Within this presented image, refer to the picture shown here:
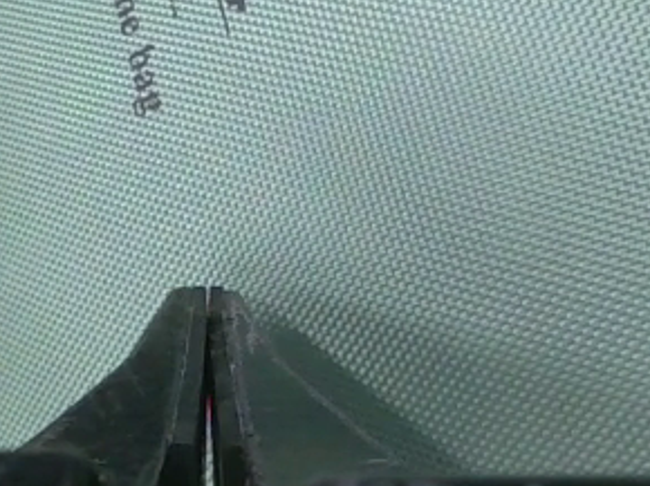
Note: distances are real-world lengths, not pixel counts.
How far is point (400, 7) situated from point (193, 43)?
0.04 m

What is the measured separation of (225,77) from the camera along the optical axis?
0.16 metres

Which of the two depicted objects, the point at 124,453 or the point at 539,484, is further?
the point at 124,453

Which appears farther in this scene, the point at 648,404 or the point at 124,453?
the point at 648,404

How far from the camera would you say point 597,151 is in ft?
0.47

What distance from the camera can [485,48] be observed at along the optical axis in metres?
0.15

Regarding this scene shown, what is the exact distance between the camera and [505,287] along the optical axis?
0.15 meters

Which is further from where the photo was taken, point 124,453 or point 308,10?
point 308,10

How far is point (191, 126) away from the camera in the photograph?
0.16 meters

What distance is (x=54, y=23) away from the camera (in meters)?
0.18

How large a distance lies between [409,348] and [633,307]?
35 mm

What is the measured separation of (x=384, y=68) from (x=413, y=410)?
5.8cm

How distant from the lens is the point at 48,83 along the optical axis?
17.6 centimetres

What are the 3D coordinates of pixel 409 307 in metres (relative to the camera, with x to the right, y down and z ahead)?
(0.014, 0.011, 0.151)

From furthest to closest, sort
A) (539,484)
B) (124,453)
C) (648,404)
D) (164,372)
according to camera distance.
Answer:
1. (648,404)
2. (164,372)
3. (124,453)
4. (539,484)

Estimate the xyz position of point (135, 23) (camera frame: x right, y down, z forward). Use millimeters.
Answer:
(-37, -43, 168)

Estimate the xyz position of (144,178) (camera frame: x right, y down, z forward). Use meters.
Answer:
(-0.035, -0.013, 0.168)

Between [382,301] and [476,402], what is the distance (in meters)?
0.02

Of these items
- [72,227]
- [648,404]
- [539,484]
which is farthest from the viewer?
[72,227]

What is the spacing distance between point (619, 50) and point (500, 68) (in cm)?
1.8

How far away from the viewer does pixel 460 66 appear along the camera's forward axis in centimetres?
14.9

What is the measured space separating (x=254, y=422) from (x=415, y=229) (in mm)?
69

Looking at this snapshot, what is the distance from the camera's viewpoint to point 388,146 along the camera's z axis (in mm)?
152
